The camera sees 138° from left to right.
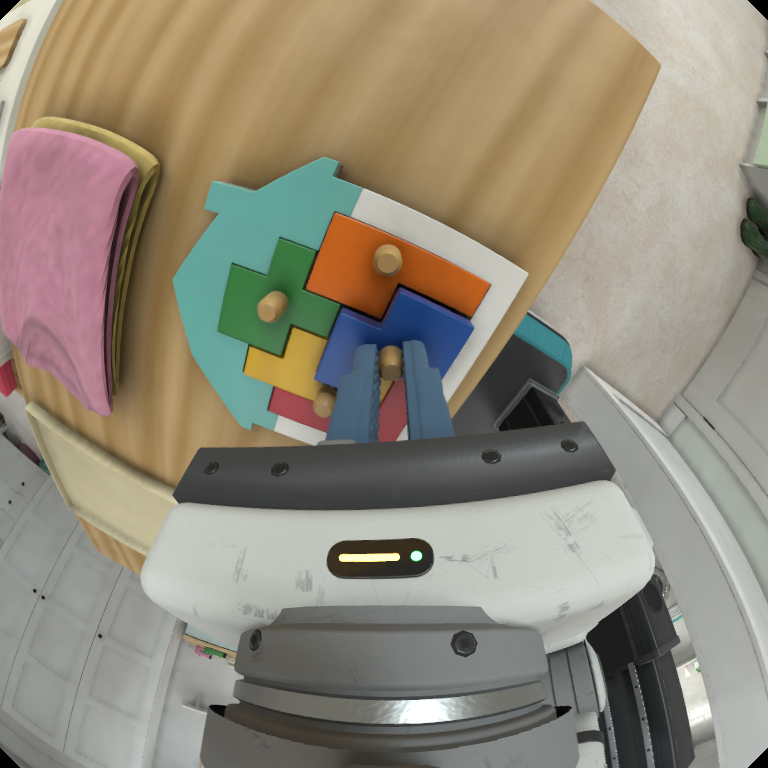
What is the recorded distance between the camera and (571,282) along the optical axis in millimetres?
910

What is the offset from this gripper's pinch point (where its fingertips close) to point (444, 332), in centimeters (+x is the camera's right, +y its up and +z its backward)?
(2.7, 1.4, 0.5)

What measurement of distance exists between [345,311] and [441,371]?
60 millimetres

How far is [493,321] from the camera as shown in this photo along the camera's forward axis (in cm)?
16.7

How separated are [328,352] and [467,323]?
0.242ft

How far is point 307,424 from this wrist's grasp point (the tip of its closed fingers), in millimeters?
80

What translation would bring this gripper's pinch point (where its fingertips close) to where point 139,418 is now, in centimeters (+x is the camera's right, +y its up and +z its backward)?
(-23.5, -4.5, -7.5)

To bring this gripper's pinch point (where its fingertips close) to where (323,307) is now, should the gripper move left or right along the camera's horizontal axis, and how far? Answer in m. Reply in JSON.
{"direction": "left", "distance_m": 0.036}

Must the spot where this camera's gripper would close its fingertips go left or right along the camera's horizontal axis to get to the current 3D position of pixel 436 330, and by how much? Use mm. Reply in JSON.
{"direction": "right", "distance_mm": 23}

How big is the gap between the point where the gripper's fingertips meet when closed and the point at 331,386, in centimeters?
4.7

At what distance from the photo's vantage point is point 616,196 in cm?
73.0

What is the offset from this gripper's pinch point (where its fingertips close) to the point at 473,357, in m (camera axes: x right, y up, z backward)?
(0.048, 0.003, -0.016)

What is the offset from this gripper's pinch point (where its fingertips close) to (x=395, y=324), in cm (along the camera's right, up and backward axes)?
(0.2, 1.7, 0.6)

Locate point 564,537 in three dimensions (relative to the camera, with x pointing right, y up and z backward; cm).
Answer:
(3.4, -2.9, -4.8)

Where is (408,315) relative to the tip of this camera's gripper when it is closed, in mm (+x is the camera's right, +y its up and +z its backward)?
(8, 21, 9)

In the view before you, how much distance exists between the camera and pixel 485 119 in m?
0.12

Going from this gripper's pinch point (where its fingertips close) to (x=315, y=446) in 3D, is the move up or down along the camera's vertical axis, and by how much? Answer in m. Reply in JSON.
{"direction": "down", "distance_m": 0.028}

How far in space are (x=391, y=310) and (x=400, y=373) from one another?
0.103 ft

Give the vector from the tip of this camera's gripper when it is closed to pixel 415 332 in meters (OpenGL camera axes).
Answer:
(0.012, 0.014, 0.004)

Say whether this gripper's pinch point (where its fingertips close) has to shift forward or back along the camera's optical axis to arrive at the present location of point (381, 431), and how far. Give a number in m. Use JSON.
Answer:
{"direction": "forward", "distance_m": 0.046}
